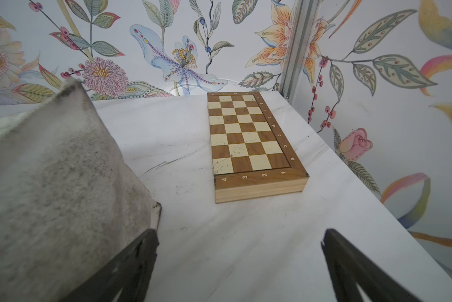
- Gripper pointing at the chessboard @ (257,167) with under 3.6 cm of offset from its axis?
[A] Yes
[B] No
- [B] No
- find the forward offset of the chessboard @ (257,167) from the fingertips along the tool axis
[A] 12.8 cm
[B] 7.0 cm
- [A] 12.8 cm
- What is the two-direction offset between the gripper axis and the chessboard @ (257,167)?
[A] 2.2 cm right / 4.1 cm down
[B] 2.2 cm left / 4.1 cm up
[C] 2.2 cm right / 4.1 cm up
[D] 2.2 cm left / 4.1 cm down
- [A] 2.2 cm right / 4.1 cm down
